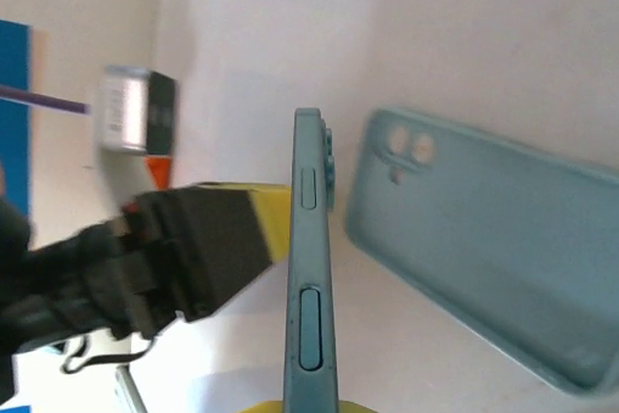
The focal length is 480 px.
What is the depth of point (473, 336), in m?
0.20
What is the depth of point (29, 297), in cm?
25.5
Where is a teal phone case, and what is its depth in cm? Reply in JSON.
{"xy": [558, 257], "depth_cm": 17.4}
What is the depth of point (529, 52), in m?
0.18
